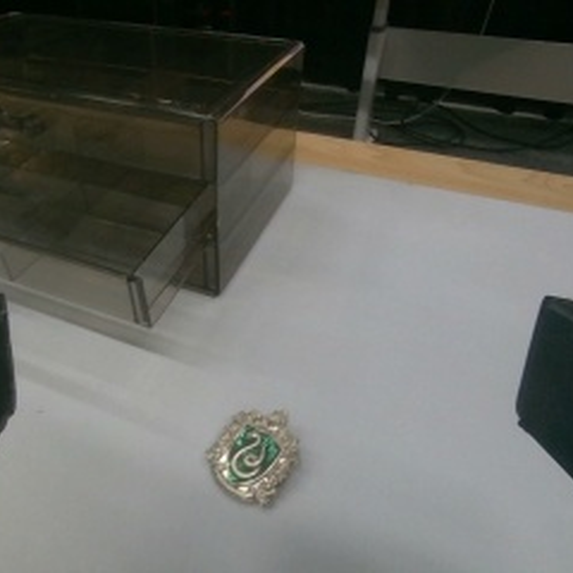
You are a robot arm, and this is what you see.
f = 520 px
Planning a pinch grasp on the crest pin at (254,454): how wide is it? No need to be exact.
I'd estimate 31 millimetres.
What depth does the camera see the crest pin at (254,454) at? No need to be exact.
Approximately 208 millimetres.
